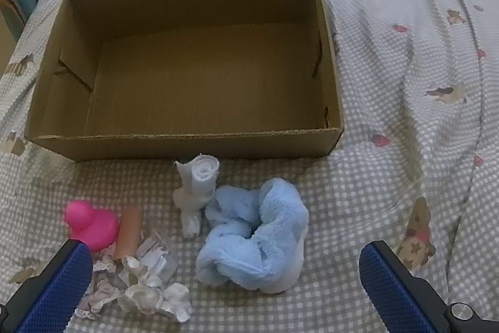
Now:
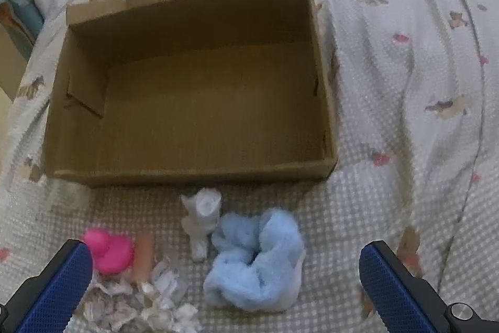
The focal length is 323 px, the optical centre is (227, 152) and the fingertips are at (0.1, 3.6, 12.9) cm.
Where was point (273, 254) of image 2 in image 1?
[276, 225]
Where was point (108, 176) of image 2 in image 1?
[95, 142]
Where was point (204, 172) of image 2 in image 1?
[201, 136]
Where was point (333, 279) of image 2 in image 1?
[338, 258]
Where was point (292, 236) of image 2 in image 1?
[296, 207]
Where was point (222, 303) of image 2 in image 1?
[216, 281]
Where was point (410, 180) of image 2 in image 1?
[416, 156]
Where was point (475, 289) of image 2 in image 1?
[484, 271]
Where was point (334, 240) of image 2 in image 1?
[337, 217]
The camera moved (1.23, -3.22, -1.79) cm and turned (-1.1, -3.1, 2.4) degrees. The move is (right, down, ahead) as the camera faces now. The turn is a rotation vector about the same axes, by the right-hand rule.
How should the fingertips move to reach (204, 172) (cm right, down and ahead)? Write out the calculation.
Same point in image 1: (201, 136)
Lens distortion: small
Corrected for the turn = (201, 136) rotated by (1.1, 3.1, -2.4) degrees = (218, 131)
Shift in y = 131 - 172 = -41 px
Pixels from centre = 131 - 152 = -21 px
Depth = (focal length * move down - pixels from centre * move ahead) / shift = (323 * (-3.22) - (-21) * (-1.79)) / (-41) = (-1040.06 - 37.59) / (-41) = -1077.65 / (-41) = 26.3 cm
Right of the camera = (x - centre x) * depth / focal length = (204 - 227) * 26.3 / 323 = -1.9 cm
Down from the camera = (y - centre y) * depth / focal length = (172 - 152) * 26.3 / 323 = 1.6 cm
From the fingertips = (right, down, depth) - fingertips = (-1.9, 1.6, 26.3) - (0.1, 3.6, 12.9) = (-2.0, -2.0, 13.4) cm
Between the fingers? no
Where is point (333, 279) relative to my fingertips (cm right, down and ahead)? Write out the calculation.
Same point in image 1: (338, 258)
Lens distortion: too large to triangulate
Depth ≈ 23.9 cm
Right of the camera ≈ 8.6 cm
Down from the camera ≈ 10.4 cm
From the fingertips = (right, down, depth) - fingertips = (8.6, 10.4, 23.9) - (0.1, 3.6, 12.9) = (8.5, 6.8, 11.0) cm
Between the fingers? no
